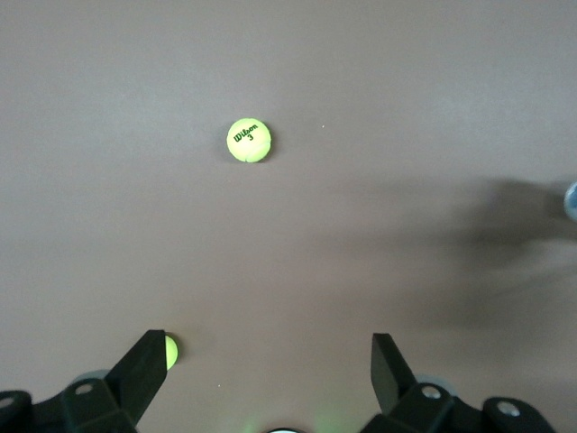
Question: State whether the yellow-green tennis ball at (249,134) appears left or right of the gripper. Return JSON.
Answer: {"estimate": "left"}

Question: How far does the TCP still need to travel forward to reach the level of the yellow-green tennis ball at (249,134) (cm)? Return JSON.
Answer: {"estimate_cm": 37.7}

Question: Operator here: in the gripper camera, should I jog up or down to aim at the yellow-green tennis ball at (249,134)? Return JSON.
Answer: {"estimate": "up"}

